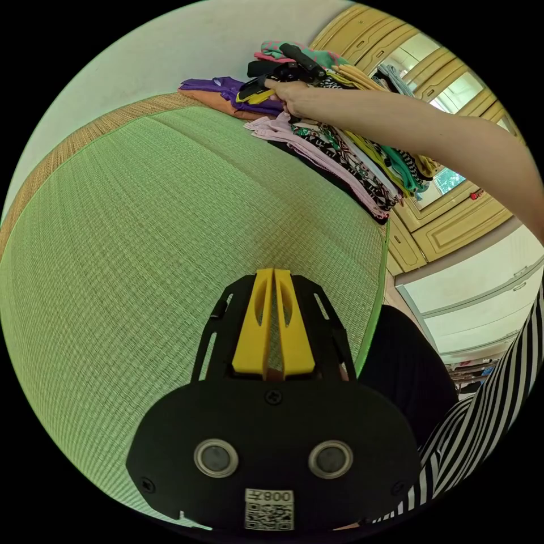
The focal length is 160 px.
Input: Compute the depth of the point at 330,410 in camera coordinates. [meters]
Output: Around 0.042 meters
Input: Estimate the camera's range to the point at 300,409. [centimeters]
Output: Around 4.3 centimeters
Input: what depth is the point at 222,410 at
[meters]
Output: Around 0.042 meters
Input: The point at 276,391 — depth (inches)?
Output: Around 1.9 inches
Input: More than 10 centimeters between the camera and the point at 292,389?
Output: No
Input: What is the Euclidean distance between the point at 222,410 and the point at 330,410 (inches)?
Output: Around 1.5 inches
